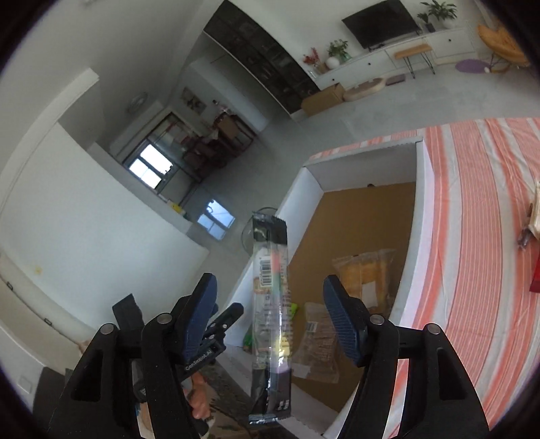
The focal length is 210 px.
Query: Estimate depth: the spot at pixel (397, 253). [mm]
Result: About 291 mm
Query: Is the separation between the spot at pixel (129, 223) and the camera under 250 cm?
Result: Yes
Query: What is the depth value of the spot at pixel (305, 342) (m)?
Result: About 0.306 m
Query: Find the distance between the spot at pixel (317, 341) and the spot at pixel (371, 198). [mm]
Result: About 301 mm
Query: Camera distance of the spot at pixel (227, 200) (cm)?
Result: About 288.1 cm
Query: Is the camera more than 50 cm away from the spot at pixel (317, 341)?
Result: No
